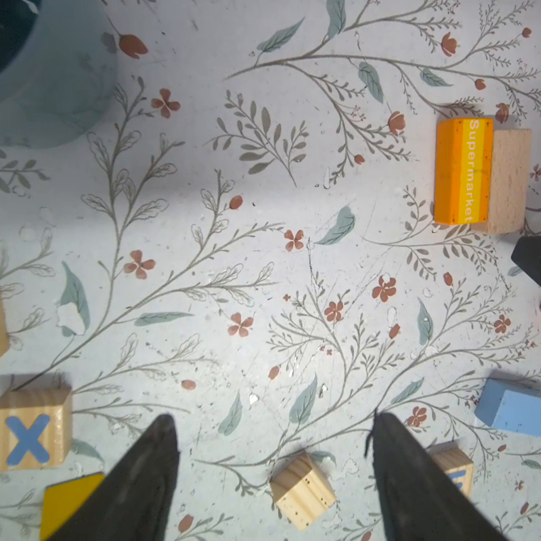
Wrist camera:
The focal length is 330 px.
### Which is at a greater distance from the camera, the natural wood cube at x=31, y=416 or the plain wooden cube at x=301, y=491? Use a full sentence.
Of the two, the natural wood cube at x=31, y=416 and the plain wooden cube at x=301, y=491, the farther is the plain wooden cube.

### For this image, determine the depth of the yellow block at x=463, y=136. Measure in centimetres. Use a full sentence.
From the viewpoint of this photo, the yellow block at x=463, y=136 is 19.0 centimetres away.

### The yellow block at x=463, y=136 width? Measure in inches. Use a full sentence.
The real-world width of the yellow block at x=463, y=136 is close to 1.3 inches.

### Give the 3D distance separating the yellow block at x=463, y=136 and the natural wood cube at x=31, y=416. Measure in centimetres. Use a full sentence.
The actual distance between the yellow block at x=463, y=136 and the natural wood cube at x=31, y=416 is close to 26.3 centimetres.

